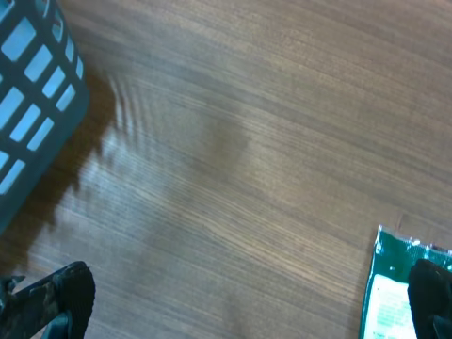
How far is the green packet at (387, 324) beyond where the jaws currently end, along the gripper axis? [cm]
10.2 cm
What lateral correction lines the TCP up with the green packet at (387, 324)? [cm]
right by 11.4 cm
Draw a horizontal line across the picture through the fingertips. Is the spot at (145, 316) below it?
yes
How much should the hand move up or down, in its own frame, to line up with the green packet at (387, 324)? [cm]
down by 15.7 cm
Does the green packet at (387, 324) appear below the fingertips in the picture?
yes
